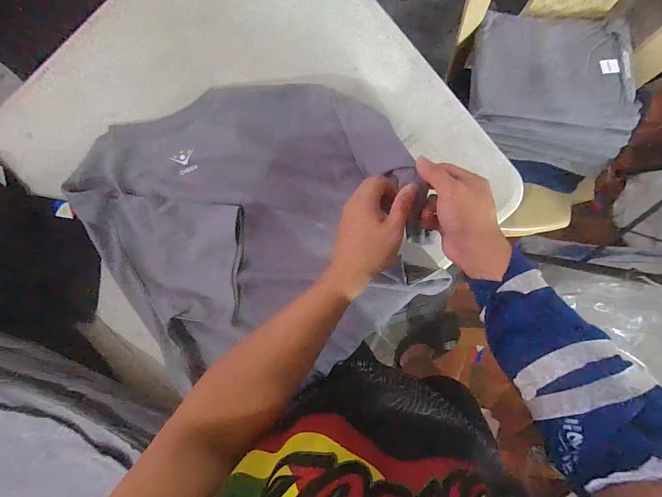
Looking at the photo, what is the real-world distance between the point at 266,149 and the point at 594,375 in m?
0.434

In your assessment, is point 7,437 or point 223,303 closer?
point 223,303

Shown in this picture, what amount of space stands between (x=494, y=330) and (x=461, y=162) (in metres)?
0.248

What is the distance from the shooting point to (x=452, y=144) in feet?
1.541

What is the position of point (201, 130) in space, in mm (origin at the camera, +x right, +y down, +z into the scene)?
(-181, -165, 467)

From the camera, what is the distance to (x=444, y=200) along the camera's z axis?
1.111ft

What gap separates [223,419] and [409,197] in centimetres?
28.6

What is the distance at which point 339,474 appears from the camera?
24.1cm

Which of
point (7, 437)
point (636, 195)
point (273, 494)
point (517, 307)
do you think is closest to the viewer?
point (273, 494)

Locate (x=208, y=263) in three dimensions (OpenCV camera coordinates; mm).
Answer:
(-178, 22, 486)

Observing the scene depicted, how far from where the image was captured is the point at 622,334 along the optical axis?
2.670ft

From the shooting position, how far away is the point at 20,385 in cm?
42.6

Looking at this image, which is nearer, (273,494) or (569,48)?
(273,494)

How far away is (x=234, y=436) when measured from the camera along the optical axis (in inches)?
11.75

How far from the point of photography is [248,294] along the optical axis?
49.3 centimetres

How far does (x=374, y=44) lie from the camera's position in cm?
47.0

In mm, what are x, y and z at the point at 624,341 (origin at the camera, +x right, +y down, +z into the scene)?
(718, 228, 816)

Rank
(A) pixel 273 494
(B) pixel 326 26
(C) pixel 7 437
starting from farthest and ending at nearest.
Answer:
(C) pixel 7 437
(B) pixel 326 26
(A) pixel 273 494

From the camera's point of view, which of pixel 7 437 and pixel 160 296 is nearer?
pixel 160 296

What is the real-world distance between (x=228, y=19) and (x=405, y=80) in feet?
0.841

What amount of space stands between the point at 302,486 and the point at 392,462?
0.098 meters

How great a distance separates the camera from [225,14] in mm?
455

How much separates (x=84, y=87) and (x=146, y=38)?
0.114 meters
